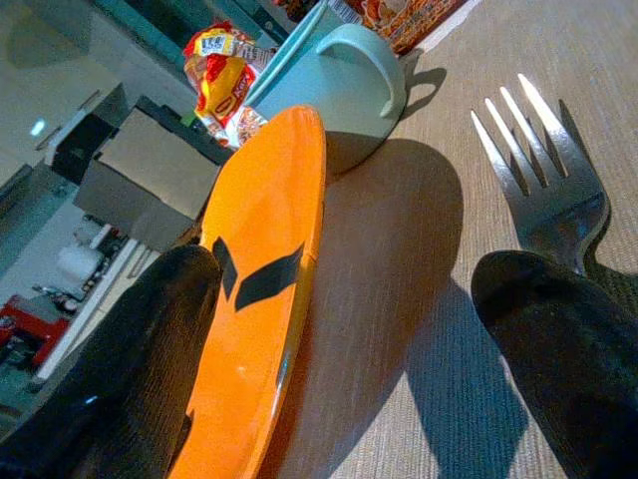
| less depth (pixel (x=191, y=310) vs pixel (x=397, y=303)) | Pixel (x=191, y=310). |
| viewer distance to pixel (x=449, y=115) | 8.1 inches. |
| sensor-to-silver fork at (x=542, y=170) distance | 5.2 inches. |
